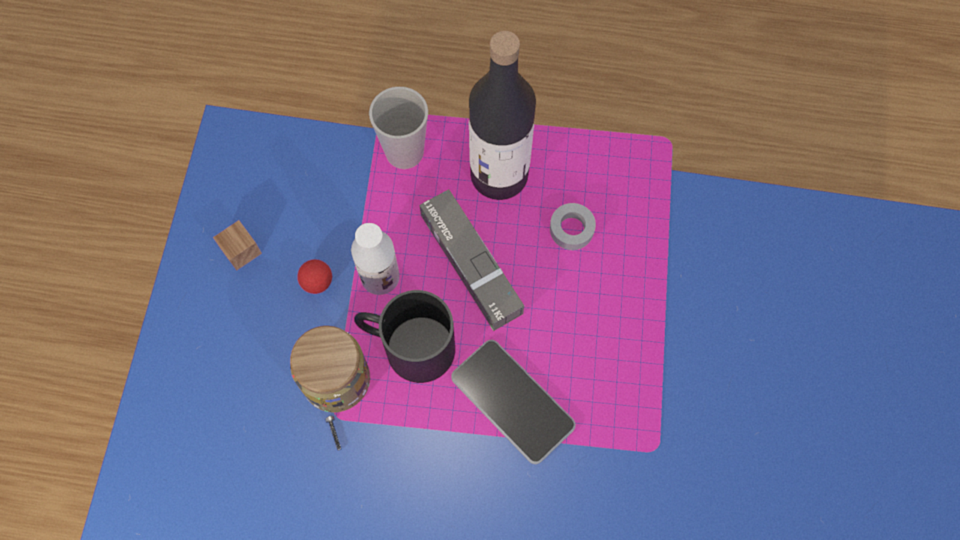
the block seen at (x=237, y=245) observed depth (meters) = 1.2
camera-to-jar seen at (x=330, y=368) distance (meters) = 1.1
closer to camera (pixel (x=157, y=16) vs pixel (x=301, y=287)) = pixel (x=301, y=287)
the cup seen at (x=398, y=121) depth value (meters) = 1.3
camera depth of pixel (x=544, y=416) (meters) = 1.2
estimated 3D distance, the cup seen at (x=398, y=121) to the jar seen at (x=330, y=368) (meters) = 0.4
